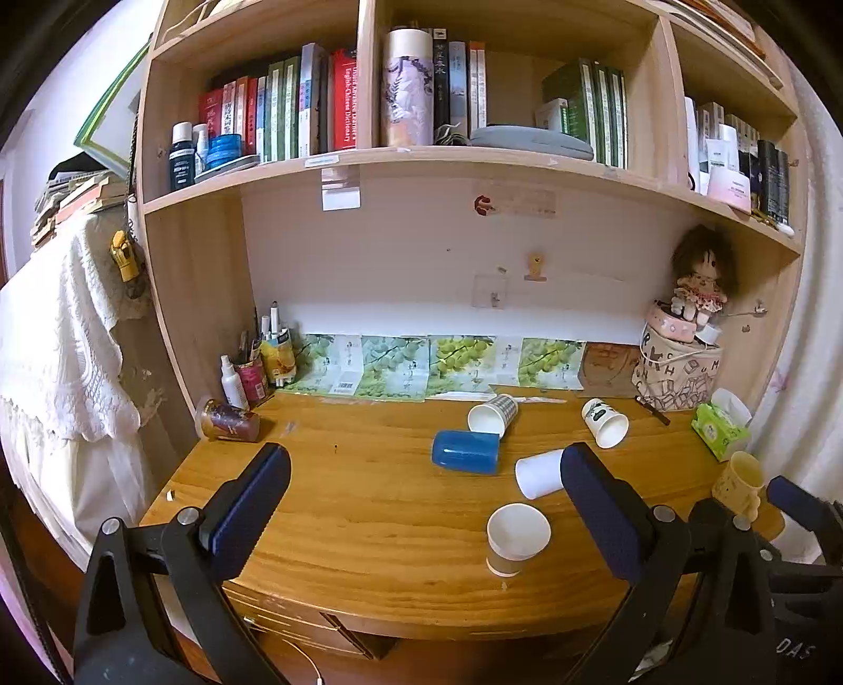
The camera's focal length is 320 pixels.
If this photo were rotated 90 degrees counterclockwise, would the panda-print cup at (607, 424) end up below or above the blue plastic cup at (458, 450)?

Above.

To shift a digital zoom from framing the blue plastic cup at (458, 450) to framing the panda-print cup at (607, 424), which horizontal direction must the view pan in the image, left or right?

Right.

